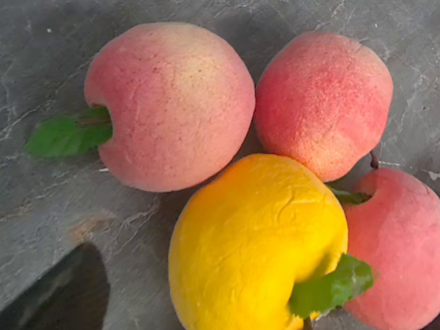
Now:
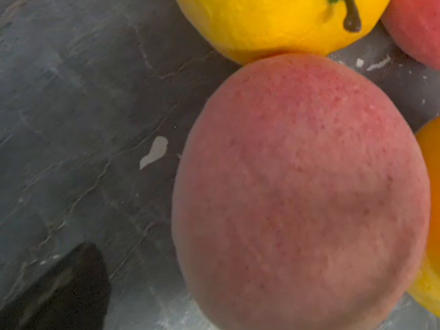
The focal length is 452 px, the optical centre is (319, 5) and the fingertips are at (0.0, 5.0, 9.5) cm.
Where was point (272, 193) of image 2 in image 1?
out of view
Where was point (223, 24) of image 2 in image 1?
out of view
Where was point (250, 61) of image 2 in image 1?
out of view
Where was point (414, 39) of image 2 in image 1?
[353, 310]
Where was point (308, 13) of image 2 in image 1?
[276, 329]
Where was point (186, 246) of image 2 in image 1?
out of view
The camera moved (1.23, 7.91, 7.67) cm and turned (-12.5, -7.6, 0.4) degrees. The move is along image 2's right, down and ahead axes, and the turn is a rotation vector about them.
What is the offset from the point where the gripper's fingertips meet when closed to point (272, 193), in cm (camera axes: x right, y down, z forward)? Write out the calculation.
Same point in image 1: out of view, so can't triangulate
Estimated depth ≈ 10.4 cm
Right of the camera ≈ -1.1 cm
Down from the camera ≈ 4.1 cm
From the fingertips = (right, down, depth) − fingertips = (-1.1, 4.1, 10.4) − (0.0, 5.0, 9.5) = (-1.1, -0.9, 0.9) cm
Is that point where the fingertips would close? maybe
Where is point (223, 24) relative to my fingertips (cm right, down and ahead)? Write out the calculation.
Same point in image 1: out of view, so can't triangulate
Estimated depth ≈ 12.5 cm
Right of the camera = (x − centre x) × depth / focal length = (223 − 319) × 12.5 / 452 = -2.7 cm
Down from the camera = (y − centre y) × depth / focal length = (24 − 5) × 12.5 / 452 = 0.5 cm
From the fingertips = (right, down, depth) − fingertips = (-2.7, 0.5, 12.5) − (0.0, 5.0, 9.5) = (-2.7, -4.5, 3.0) cm
Is that point where the fingertips would close? no
